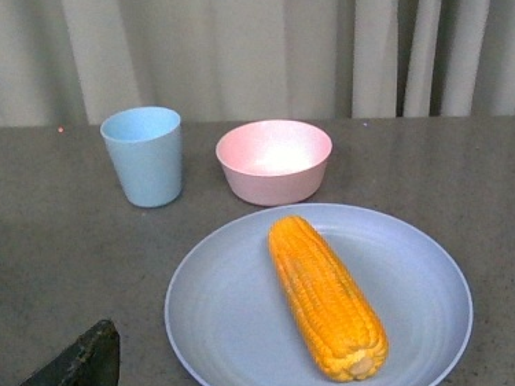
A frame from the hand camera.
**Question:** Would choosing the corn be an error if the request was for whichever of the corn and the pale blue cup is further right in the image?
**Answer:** No

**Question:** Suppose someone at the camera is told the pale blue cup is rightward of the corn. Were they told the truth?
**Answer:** No

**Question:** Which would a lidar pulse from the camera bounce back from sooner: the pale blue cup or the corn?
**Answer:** The corn

